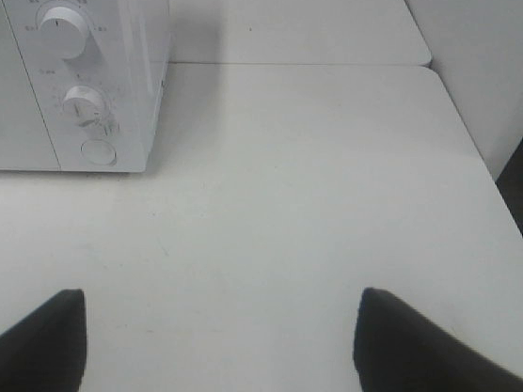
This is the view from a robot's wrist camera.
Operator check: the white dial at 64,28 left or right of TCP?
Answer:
left
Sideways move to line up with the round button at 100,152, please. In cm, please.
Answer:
left 12.0
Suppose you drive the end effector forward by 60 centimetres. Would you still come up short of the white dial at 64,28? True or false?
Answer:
false
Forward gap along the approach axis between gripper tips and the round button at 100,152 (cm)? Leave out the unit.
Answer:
38.1
